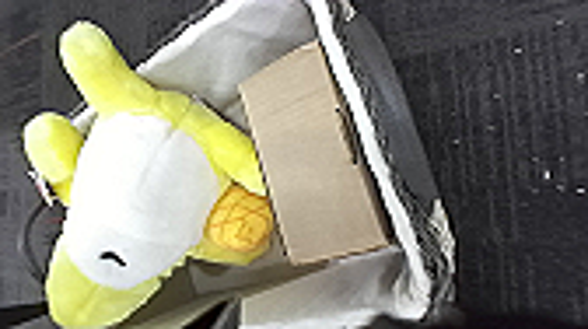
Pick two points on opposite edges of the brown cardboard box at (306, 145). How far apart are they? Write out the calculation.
Actual span ~ 16.3 cm
Opposite edges: (281, 59), (339, 254)
Apparent span = sqrt((339 - 281)**2 + (254 - 59)**2) = 203 px
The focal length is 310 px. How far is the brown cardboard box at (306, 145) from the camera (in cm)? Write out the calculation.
Depth = focal length * actual span / apparent span = 310 * 16.3 / 203 = 24.9 cm
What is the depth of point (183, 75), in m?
0.329
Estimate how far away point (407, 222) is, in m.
0.189
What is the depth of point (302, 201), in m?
0.243
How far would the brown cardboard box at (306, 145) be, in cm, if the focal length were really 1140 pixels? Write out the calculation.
Depth = focal length * actual span / apparent span = 1140 * 16.3 / 203 = 91.5 cm
